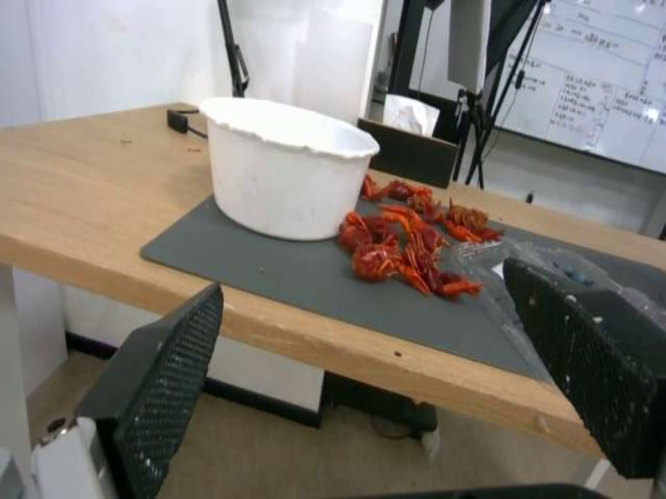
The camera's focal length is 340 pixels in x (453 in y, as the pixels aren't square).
Question: The point at 357,337 — depth (inches)?
Answer: ~11.2 inches

Question: What's the depth of the point at 439,95 in this frame (inches)?
Answer: ~103.8 inches

Question: Find the distance between the point at 357,337 and the point at 390,418. Use inches.
Answer: ~40.9 inches

Question: What's the range from the camera to the point at 615,67 (inches)?
Answer: ~89.5 inches

Question: Compute the depth of the point at 130,282 in camera coordinates. Use inches.
Answer: ~11.4 inches

